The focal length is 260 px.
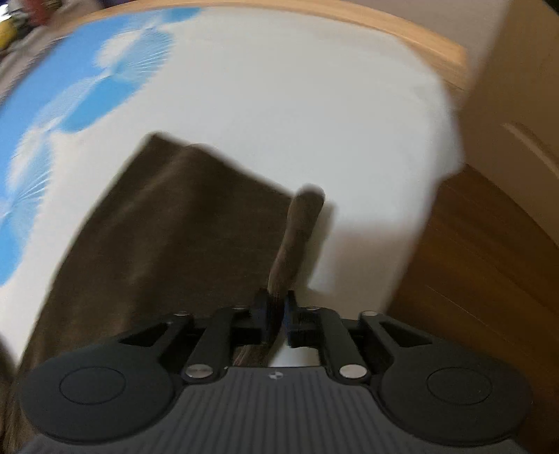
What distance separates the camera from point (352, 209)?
0.189 metres

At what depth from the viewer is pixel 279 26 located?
279 millimetres

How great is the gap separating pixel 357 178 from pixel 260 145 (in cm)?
8.9

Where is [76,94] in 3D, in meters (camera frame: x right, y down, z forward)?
(-0.369, -0.257, 0.317)

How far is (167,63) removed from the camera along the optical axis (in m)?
0.291

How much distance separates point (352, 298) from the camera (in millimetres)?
169

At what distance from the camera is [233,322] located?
3.47 inches

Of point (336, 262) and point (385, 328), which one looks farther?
point (336, 262)

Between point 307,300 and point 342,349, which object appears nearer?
point 342,349

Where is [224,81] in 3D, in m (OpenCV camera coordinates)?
(-0.060, -0.175, 0.256)

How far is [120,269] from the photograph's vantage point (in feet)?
0.628

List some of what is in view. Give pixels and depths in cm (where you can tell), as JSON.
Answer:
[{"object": "wooden floor", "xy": [489, 262]}, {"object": "cream door", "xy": [524, 104]}, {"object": "pant legs", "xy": [167, 227], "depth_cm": 19.6}]

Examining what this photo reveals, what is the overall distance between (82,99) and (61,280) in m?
0.322

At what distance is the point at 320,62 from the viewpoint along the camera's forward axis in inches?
9.72

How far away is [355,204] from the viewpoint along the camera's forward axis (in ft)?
0.624

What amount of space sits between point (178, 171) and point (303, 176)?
10.8 cm

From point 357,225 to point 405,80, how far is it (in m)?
0.186

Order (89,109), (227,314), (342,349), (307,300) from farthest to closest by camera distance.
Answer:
(89,109), (307,300), (227,314), (342,349)
